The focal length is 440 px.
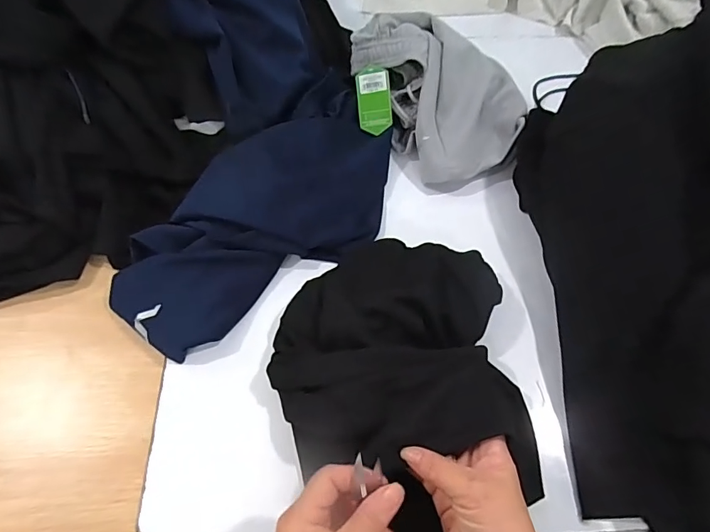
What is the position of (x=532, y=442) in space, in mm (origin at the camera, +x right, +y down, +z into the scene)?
(182, 181, 450)

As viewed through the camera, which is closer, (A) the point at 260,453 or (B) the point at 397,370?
(B) the point at 397,370

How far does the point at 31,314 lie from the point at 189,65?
370mm

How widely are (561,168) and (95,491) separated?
0.615m

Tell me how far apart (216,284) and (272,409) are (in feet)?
0.527

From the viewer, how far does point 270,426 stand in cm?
45.9

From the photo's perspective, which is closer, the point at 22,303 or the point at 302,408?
the point at 302,408

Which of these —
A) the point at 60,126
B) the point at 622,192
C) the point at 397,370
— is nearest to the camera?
the point at 397,370

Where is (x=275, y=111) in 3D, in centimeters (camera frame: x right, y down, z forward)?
(-11.2, -21.7, 61.6)

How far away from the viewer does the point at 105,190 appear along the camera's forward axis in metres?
0.537

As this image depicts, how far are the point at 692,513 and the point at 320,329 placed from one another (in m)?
0.381

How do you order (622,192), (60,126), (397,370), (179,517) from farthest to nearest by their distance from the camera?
(60,126), (622,192), (179,517), (397,370)

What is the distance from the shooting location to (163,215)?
1.891ft

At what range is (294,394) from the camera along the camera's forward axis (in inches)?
17.46

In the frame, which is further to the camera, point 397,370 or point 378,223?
point 378,223

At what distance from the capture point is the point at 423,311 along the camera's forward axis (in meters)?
0.451

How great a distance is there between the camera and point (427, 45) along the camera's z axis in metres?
0.620

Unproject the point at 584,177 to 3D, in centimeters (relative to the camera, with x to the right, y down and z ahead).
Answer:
(26.0, -10.0, 49.5)

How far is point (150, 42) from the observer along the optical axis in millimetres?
558

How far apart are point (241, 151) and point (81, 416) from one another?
360 millimetres

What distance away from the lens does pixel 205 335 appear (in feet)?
1.660

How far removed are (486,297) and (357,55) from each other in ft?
1.381

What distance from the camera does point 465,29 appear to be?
851mm
